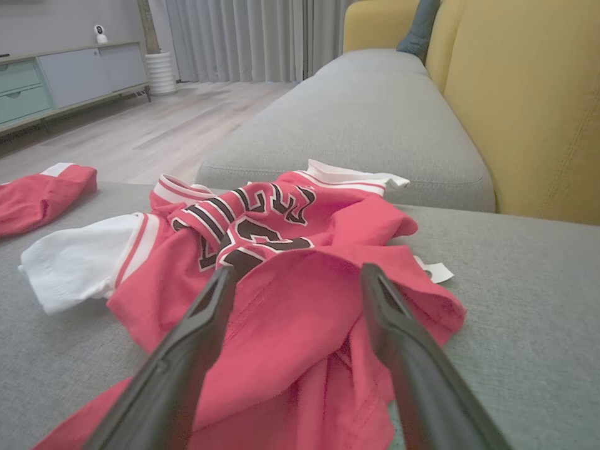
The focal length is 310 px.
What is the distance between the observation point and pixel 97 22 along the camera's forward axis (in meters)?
2.685

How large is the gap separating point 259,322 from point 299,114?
26.52 inches

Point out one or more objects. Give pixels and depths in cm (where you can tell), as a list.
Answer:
- pale low cabinet (12, 87): 178.0 cm
- white label (435, 270)
- wooden floor (155, 134): 199.6 cm

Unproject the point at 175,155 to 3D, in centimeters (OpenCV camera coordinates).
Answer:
(-66.0, -36.5, 165.2)

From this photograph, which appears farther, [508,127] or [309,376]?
[508,127]

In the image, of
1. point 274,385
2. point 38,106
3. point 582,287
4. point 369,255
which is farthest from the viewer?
point 38,106

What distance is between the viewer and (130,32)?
3052 millimetres

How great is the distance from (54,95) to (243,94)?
1542 mm

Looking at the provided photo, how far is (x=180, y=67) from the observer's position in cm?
381.3

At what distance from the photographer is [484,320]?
0.200m

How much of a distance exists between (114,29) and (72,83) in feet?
3.551

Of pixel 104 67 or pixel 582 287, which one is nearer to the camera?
pixel 582 287

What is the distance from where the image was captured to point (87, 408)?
118 mm

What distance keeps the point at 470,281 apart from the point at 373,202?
0.327ft

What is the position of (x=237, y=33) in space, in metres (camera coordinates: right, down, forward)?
(-0.687, -2.082, 3.477)

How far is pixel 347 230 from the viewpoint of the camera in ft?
0.742

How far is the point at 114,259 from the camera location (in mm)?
227

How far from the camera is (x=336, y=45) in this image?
330.1 cm
